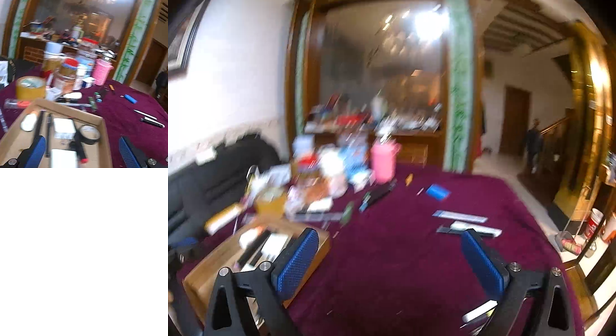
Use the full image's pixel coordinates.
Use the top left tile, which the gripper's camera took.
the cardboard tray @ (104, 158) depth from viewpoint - 214 mm
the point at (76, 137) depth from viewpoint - 261 mm
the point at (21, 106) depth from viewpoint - 314 mm
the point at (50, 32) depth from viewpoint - 1402 mm
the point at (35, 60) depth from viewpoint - 1356 mm
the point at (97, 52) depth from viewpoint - 1322 mm
